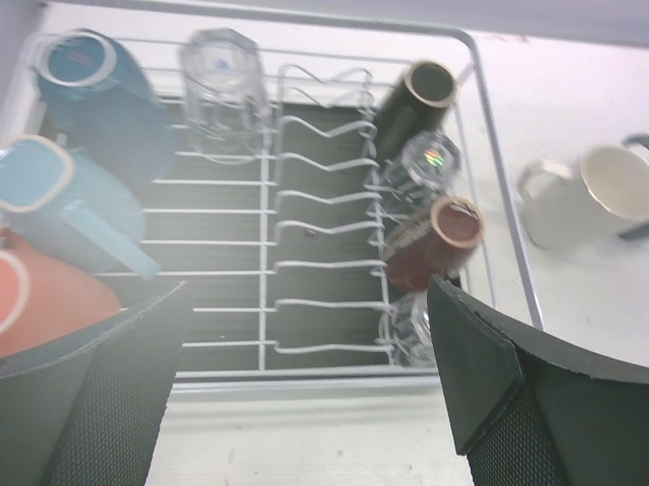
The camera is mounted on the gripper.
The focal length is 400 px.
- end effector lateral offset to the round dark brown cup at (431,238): 8.2 cm to the right
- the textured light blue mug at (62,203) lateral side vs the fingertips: Left
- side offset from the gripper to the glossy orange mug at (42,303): 16.1 cm to the left
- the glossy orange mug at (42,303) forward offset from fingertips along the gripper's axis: 4.8 cm
